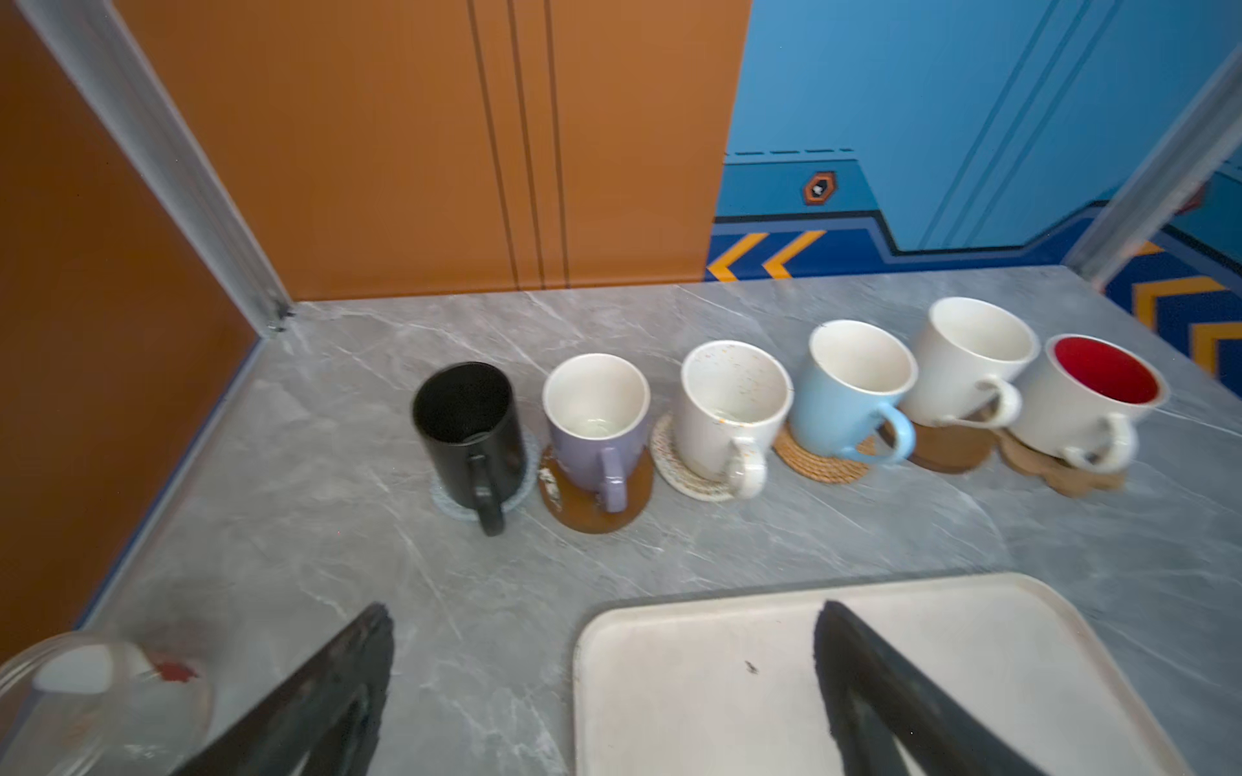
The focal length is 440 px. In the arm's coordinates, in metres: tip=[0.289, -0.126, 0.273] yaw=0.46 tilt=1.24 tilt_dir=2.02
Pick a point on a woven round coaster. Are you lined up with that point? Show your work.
Woven round coaster: pixel (825, 470)
Spot straight below the gripper: (590, 767)
Error right in the image ≈ 0.226 m
Error up in the image ≈ 0.203 m
Image right, in the arm's axes = (cos(yaw), sin(yaw)) = (cos(0.46), sin(0.46)) = (0.896, 0.444)
Image up, in the arm's axes = (-sin(yaw), cos(yaw)) = (-0.444, 0.896)
Move = error right × image right + error up × image up = 0.226 × (0.896, 0.444) + 0.203 × (-0.444, 0.896) = (0.112, 0.282) m
New position = tip + move = (0.289, -0.126) + (0.112, 0.282) = (0.401, 0.156) m
Length of the move = √(0.112² + 0.282²) = 0.303 m
Lined up (within 0.02 m)? 0.303 ≥ 0.02, so no
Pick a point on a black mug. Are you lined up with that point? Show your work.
Black mug: pixel (463, 408)
Spot straight below the gripper: (590, 767)
Error right in the image ≈ -0.120 m
Error up in the image ≈ 0.236 m
Image right, in the arm's axes = (cos(yaw), sin(yaw)) = (cos(0.46), sin(0.46)) = (0.896, 0.444)
Image up, in the arm's axes = (-sin(yaw), cos(yaw)) = (-0.444, 0.896)
Move = error right × image right + error up × image up = -0.120 × (0.896, 0.444) + 0.236 × (-0.444, 0.896) = (-0.212, 0.158) m
New position = tip + move = (0.289, -0.126) + (-0.212, 0.158) = (0.077, 0.032) m
Length of the move = √((-0.212)² + 0.158²) = 0.264 m
Lined up (within 0.02 m)? 0.264 ≥ 0.02, so no
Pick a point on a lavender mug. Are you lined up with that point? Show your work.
Lavender mug: pixel (597, 392)
Spot straight below the gripper: (590, 767)
Error right in the image ≈ 0.004 m
Error up in the image ≈ 0.250 m
Image right, in the arm's axes = (cos(yaw), sin(yaw)) = (cos(0.46), sin(0.46)) = (0.896, 0.444)
Image up, in the arm's axes = (-sin(yaw), cos(yaw)) = (-0.444, 0.896)
Move = error right × image right + error up × image up = 0.004 × (0.896, 0.444) + 0.250 × (-0.444, 0.896) = (-0.107, 0.226) m
New position = tip + move = (0.289, -0.126) + (-0.107, 0.226) = (0.182, 0.100) m
Length of the move = √((-0.107)² + 0.226²) = 0.250 m
Lined up (within 0.02 m)? 0.250 ≥ 0.02, so no
